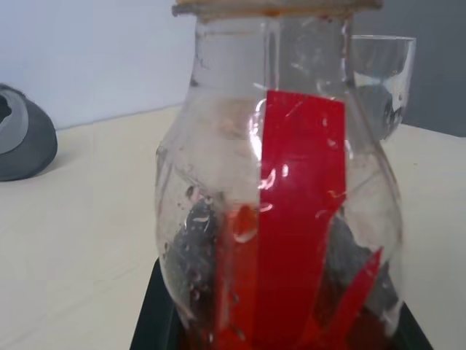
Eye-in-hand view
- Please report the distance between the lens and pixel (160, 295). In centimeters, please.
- 6.5cm.
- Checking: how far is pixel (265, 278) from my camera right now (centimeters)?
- 5.7cm.
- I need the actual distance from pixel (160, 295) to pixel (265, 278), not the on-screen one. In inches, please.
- 1.0in.
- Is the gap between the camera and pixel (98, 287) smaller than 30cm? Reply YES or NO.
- YES.
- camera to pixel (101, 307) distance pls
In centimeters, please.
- 19.9cm.
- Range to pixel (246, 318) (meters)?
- 0.054m.
